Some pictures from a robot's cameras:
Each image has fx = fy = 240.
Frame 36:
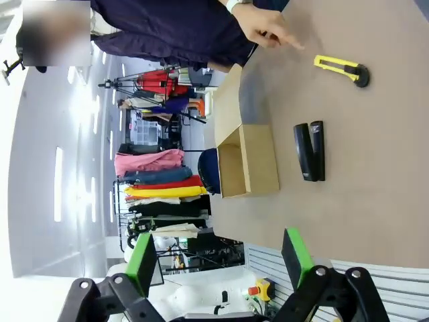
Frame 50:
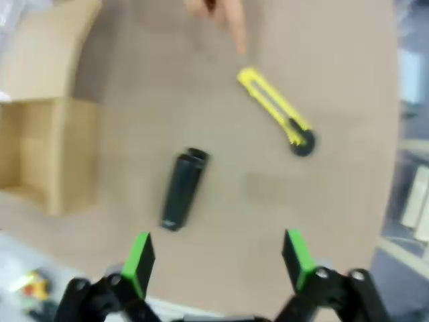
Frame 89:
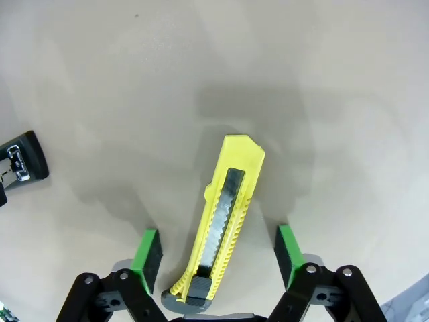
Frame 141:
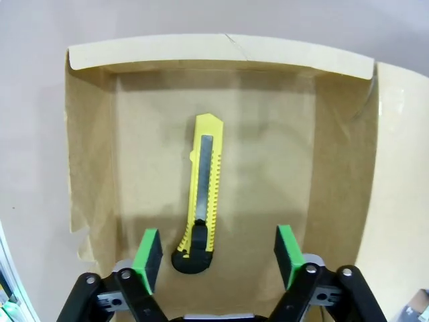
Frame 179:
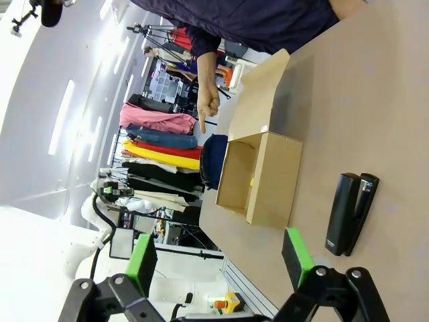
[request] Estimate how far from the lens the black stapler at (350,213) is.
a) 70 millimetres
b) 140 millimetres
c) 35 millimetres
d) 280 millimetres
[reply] d
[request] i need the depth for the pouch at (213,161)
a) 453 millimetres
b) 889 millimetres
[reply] b
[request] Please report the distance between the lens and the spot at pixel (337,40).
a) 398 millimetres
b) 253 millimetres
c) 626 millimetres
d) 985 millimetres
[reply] a
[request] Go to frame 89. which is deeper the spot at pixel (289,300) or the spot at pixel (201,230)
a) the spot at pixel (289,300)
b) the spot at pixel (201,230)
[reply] b
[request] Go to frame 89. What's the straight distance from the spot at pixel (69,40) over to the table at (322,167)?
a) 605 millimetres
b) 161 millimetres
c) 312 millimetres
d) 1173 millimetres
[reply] b
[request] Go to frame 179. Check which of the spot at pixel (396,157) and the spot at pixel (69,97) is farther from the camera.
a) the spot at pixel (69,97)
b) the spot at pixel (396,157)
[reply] a
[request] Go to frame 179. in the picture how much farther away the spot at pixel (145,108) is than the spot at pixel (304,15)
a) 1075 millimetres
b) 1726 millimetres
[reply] b
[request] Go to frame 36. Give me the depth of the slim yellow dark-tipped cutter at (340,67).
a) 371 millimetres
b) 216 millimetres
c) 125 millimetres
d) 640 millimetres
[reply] a
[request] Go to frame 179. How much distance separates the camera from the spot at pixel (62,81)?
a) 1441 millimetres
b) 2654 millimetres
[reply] b
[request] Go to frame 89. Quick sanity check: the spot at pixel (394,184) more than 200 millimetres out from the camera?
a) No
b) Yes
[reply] a
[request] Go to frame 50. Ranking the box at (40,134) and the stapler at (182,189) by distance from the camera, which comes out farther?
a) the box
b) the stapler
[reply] a
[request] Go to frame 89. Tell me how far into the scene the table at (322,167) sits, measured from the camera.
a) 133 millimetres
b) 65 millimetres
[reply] a
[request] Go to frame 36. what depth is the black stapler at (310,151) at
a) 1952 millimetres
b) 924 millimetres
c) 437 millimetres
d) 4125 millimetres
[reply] c
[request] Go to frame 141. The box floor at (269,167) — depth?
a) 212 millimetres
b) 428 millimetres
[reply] a
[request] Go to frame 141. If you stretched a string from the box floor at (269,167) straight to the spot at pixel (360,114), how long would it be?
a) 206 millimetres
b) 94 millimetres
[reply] b
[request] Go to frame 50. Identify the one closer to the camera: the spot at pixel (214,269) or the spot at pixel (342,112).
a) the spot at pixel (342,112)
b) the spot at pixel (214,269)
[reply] a
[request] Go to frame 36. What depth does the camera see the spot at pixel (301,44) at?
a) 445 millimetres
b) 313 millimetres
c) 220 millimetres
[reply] a
